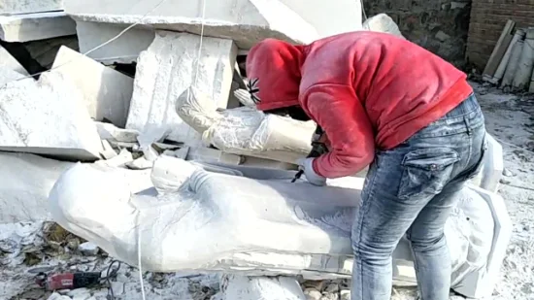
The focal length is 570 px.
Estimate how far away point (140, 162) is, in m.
3.17
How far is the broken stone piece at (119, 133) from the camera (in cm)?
343.2
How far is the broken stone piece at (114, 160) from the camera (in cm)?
323.8
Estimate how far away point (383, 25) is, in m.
5.11
